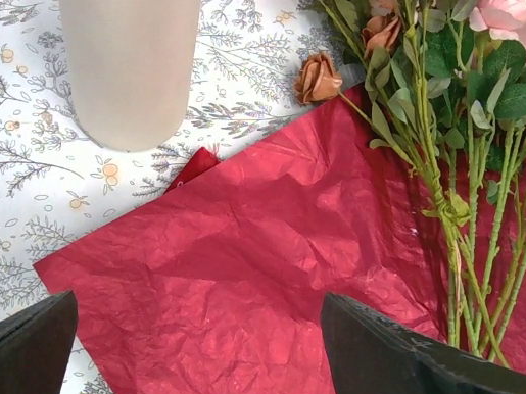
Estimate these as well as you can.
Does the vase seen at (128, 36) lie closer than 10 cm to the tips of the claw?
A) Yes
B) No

B)

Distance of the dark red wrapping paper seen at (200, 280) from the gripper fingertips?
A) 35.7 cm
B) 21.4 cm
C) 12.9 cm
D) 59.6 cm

B)

